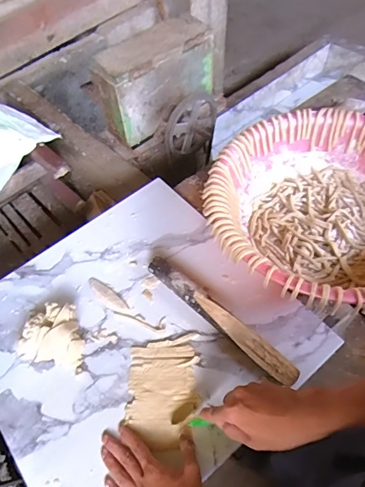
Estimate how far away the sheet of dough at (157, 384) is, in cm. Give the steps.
Edges: (161, 340), (161, 450)
Real size: about 17.0 cm
Size in the image = 450 - 340 = 110 px
Focal length: about 390 px
Depth = focal length * real size / size in the image = 390 * 17.0 / 110 = 60.3 cm
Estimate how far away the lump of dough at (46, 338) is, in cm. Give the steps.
Edges: (55, 302), (56, 364)
Real size: about 10.3 cm
Size in the image = sqrt((56 - 55)^2 + (364 - 302)^2) = 62 px
Depth = focal length * real size / size in the image = 390 * 10.3 / 62 = 64.8 cm
